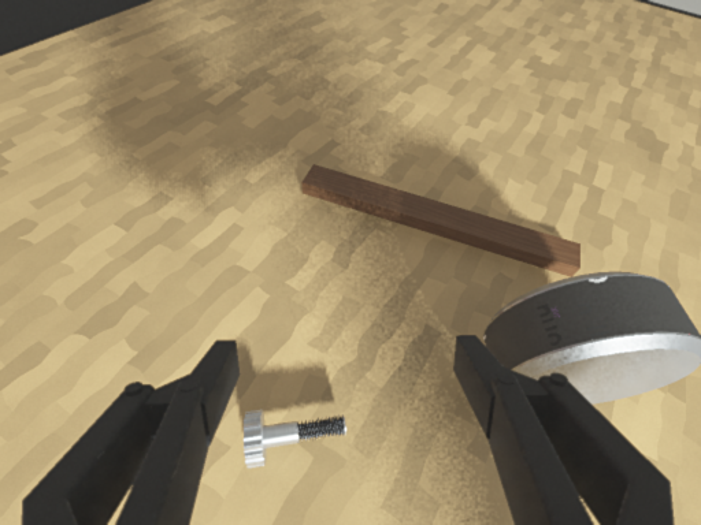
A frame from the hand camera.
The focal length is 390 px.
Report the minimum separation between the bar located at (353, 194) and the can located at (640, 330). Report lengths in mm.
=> around 55 mm
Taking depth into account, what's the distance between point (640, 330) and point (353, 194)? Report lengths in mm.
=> around 187 mm
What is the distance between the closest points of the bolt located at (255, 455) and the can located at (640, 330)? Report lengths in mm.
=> around 74 mm
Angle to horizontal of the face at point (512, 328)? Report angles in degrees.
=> around 70°
